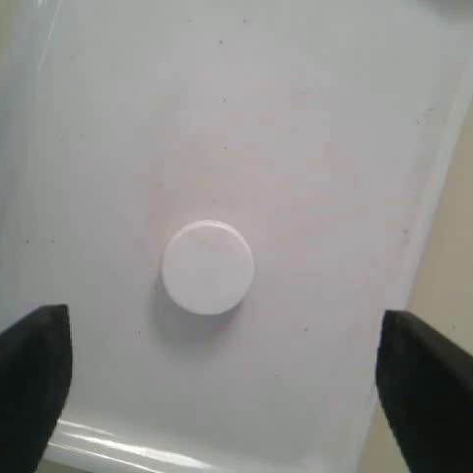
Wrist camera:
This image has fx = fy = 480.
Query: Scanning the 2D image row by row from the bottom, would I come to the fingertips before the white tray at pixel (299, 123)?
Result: yes
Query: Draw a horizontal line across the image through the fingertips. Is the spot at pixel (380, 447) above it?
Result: no
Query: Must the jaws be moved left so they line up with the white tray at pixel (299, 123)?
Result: no
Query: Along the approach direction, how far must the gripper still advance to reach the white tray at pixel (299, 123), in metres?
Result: 0.116
